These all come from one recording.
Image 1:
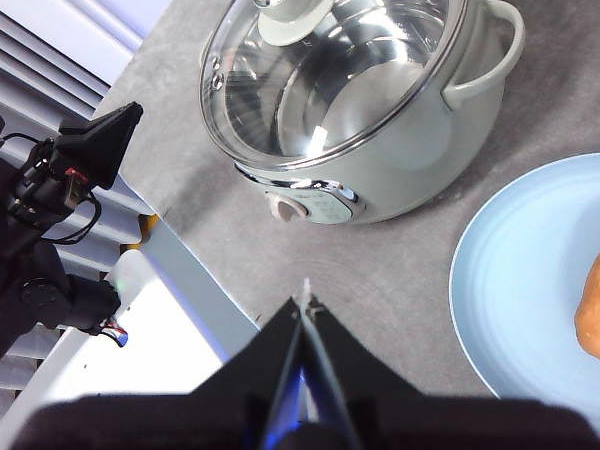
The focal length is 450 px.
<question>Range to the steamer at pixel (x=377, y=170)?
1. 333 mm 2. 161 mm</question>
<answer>1.</answer>
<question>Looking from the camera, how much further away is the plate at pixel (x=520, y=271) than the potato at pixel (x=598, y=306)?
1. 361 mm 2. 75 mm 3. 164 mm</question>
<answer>2.</answer>
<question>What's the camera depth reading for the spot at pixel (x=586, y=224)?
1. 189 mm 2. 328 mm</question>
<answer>2.</answer>
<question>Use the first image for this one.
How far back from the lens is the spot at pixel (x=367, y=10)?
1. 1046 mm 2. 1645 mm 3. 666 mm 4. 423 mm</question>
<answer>4.</answer>
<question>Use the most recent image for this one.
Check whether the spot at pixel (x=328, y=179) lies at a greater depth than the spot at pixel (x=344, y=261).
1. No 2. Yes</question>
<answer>1.</answer>
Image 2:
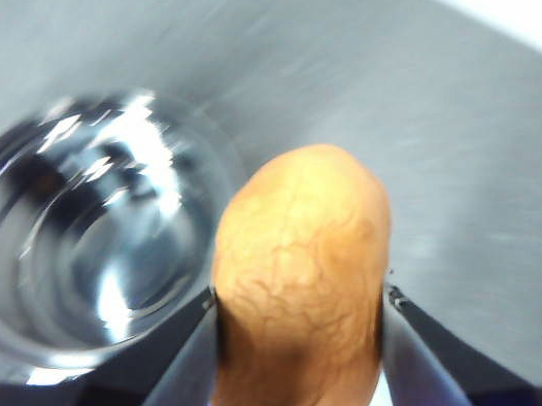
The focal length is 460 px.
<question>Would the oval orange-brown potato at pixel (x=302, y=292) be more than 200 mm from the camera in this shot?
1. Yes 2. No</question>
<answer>2.</answer>
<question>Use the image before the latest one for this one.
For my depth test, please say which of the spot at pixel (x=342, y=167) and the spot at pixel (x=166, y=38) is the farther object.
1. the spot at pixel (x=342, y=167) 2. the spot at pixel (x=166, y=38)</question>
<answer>2.</answer>
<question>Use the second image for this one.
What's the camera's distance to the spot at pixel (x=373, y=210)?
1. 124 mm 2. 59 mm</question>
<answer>1.</answer>
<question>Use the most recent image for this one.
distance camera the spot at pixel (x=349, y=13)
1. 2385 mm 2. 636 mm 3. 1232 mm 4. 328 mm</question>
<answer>2.</answer>
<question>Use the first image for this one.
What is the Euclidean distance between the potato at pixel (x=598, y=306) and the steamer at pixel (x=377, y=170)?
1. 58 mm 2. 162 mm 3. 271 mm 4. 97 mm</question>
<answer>2.</answer>
